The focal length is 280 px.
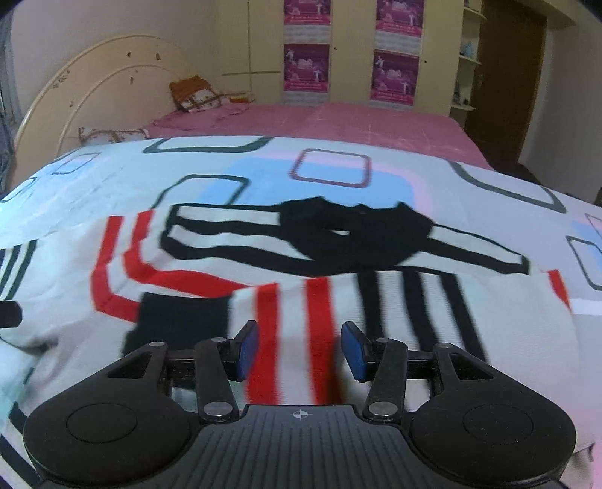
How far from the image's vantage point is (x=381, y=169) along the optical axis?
37.7 cm

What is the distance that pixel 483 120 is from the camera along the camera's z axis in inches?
89.31

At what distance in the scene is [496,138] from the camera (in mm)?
2361

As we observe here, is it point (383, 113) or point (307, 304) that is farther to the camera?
point (383, 113)

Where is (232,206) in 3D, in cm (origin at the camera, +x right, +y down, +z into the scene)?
(-7.5, -5.9, 29.6)

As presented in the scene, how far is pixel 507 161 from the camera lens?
2487 millimetres

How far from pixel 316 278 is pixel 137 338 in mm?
138

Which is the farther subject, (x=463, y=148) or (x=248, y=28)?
(x=248, y=28)

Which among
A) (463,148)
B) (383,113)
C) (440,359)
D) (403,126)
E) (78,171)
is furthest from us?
(383,113)

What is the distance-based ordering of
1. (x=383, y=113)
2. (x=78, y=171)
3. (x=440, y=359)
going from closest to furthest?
(x=440, y=359) < (x=78, y=171) < (x=383, y=113)

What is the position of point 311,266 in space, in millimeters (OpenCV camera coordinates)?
(8, 5, 229)

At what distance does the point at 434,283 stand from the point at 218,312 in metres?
0.164

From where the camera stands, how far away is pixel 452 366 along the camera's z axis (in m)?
0.071

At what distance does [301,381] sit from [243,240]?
0.480 ft

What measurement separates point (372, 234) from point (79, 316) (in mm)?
270

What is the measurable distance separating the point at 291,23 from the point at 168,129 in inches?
57.71

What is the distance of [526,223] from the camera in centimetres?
29.4

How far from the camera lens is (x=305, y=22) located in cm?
168.8

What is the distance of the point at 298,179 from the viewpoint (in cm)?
34.8

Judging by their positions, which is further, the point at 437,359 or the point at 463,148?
the point at 463,148

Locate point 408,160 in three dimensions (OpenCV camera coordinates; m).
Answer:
(0.173, -0.161, 0.408)

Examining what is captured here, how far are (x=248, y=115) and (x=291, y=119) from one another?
334mm

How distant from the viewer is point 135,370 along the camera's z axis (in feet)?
0.234
